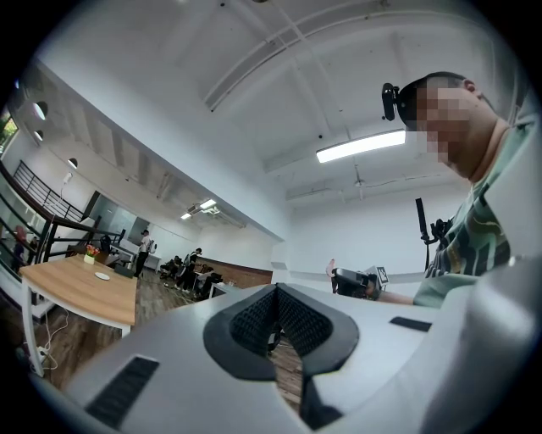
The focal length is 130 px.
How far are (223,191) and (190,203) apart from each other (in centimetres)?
430.9

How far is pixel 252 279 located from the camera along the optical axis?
132.20 inches

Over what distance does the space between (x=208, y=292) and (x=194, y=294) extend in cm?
108.5

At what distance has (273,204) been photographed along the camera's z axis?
272.4 cm

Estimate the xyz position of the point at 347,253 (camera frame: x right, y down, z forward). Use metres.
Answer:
(1.418, 0.661, 2.197)

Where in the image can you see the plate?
(102,275)

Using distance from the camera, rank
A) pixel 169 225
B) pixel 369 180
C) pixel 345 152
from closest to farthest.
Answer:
pixel 345 152 → pixel 369 180 → pixel 169 225

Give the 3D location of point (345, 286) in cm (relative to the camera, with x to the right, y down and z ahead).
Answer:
(19.8, 18.4, 30.2)

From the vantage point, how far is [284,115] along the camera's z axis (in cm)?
168.5

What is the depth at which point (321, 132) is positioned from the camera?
179.8 cm

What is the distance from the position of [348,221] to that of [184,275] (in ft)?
17.18

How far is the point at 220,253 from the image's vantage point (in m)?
4.63

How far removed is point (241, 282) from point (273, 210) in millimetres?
2422

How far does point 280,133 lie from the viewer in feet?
6.46

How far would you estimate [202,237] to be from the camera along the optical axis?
6.12m

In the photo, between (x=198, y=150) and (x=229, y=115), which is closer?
(x=198, y=150)

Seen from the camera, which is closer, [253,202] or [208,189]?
[208,189]

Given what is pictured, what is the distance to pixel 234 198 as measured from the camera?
191.6cm
